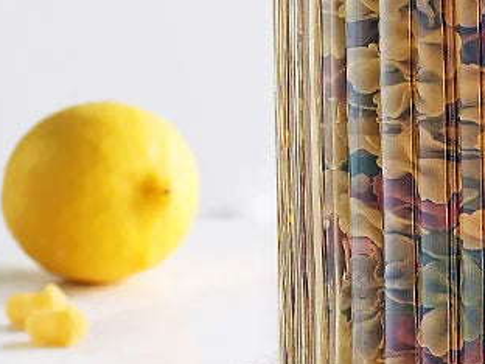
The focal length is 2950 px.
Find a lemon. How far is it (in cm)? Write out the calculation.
Location: (100, 192)
Endpoints: (3, 212), (196, 171)
Size in pixels = √((196 − 3)² + (212 − 171)²) = 197 px
Real size ≈ 5.8 cm
Distance from the camera = focal length × real size ÷ size in pixels = 2950 × 5.8 ÷ 197 = 86.9 cm
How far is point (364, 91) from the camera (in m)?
0.686
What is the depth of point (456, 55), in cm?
67.4
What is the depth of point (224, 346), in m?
0.839
